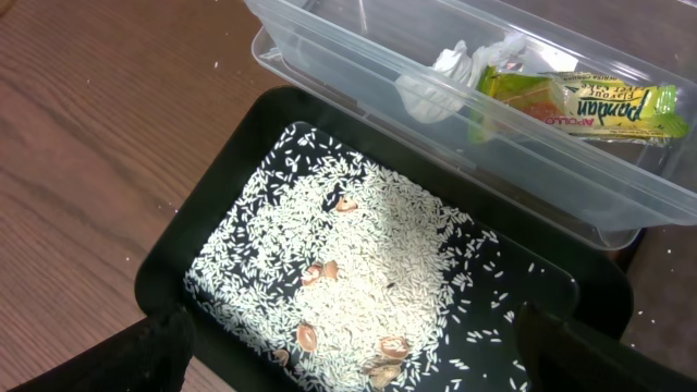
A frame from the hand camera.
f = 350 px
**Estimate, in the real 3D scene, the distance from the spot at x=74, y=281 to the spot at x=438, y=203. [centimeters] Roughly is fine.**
I'd say 30 cm.

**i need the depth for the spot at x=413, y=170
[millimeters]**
About 259 mm from the camera.

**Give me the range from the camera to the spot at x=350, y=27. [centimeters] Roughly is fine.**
31 cm or so.

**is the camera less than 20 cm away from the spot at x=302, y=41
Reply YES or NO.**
NO

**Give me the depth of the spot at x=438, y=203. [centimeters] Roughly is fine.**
26 cm, roughly.

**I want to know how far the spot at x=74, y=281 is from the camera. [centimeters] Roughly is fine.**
29 cm.

